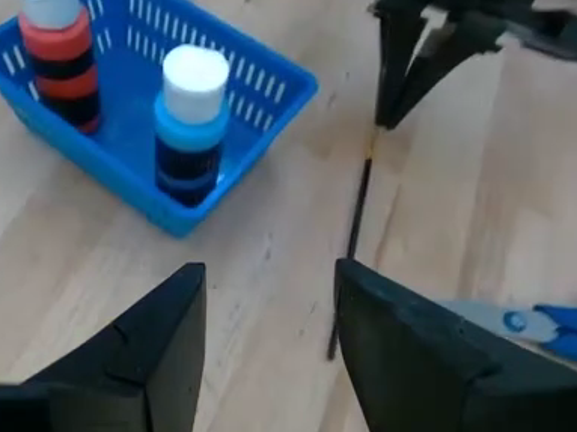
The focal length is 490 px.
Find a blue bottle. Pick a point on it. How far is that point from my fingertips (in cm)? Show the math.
Where the fingertips would meet: at (267, 276), depth ~ 11.0 cm
Blue bottle: at (193, 113), depth ~ 20.2 cm
Ahead = object depth - fingertip depth = 20.2 - 11.0 = 9.2 cm
Right of the fingertips ~ -2.2 cm
Down from the fingertips ~ -5.1 cm
Total distance = sqrt(ahead**2 + right**2 + down**2) = sqrt(9.2**2 + (-2.2)**2 + (-5.1)**2) = 10.7 cm
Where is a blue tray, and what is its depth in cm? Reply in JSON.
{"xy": [146, 20], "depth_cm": 30.6}
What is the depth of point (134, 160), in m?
0.291
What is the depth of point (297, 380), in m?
0.238
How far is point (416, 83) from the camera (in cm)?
28.9
